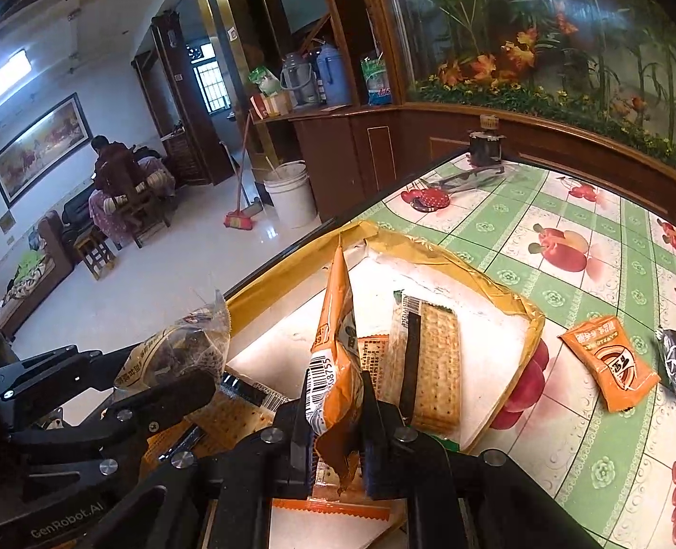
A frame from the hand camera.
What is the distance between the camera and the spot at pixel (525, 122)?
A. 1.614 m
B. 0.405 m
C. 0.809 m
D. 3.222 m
C
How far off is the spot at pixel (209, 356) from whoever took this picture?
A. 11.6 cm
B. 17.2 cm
A
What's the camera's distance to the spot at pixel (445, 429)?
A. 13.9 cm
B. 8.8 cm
A
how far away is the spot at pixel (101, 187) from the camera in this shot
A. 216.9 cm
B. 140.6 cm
A
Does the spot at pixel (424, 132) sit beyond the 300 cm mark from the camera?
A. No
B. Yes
A
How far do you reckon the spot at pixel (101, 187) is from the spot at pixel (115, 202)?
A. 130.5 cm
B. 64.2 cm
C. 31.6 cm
C
